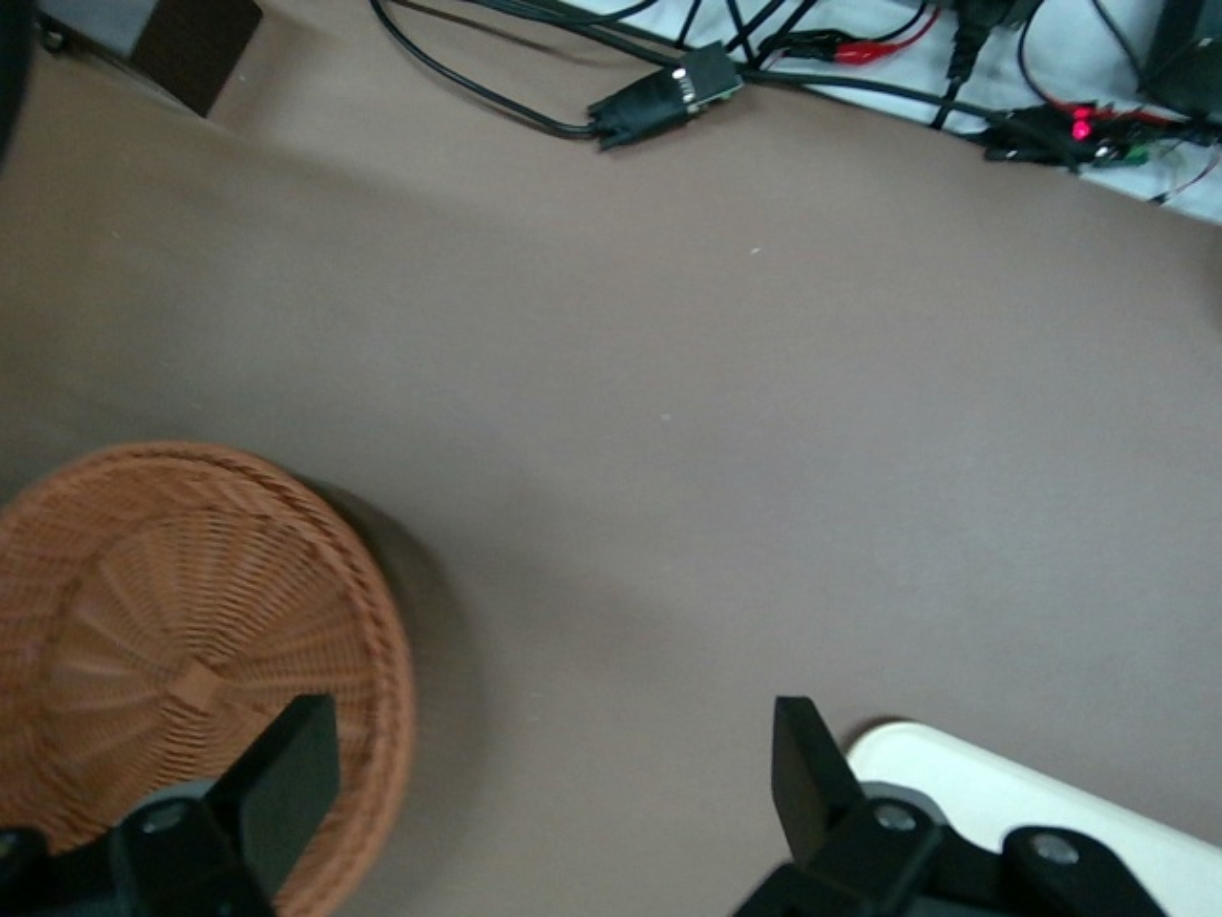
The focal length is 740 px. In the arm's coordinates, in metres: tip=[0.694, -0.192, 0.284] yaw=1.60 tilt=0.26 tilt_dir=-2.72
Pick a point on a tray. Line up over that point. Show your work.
Tray: at (1070, 793)
Where the gripper would land: (642, 589)
Offset right in the image ≈ 0.236 m
Offset up in the image ≈ -0.114 m
Image right, in the arm's axes = (cos(yaw), sin(yaw)) = (cos(1.60), sin(1.60)) = (-0.029, 1.000)
Image up, in the arm's axes = (-sin(yaw), cos(yaw)) = (-1.000, -0.029)
Move = offset right × image right + offset up × image up = 0.236 × (-0.029, 1.000) + (-0.114) × (-1.000, -0.029) = (0.107, 0.239) m
Target = tip + move = (0.694, -0.192) + (0.107, 0.239) = (0.801, 0.047) m
Length of the move = √(0.107² + 0.239²) = 0.262 m
Lined up before moving (within 0.02 m)? 0.262 ≥ 0.02, so no
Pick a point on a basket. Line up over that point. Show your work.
Basket: at (174, 650)
Where the gripper would land: (642, 589)
Offset right in the image ≈ -0.286 m
Offset up in the image ≈ -0.033 m
Image right, in the arm's axes = (cos(yaw), sin(yaw)) = (cos(1.60), sin(1.60)) = (-0.029, 1.000)
Image up, in the arm's axes = (-sin(yaw), cos(yaw)) = (-1.000, -0.029)
Move = offset right × image right + offset up × image up = -0.286 × (-0.029, 1.000) + (-0.033) × (-1.000, -0.029) = (0.041, -0.285) m
Target = tip + move = (0.694, -0.192) + (0.041, -0.285) = (0.735, -0.477) m
Length of the move = √(0.041² + (-0.285)²) = 0.288 m
Lined up before moving (within 0.02 m)? 0.288 ≥ 0.02, so no
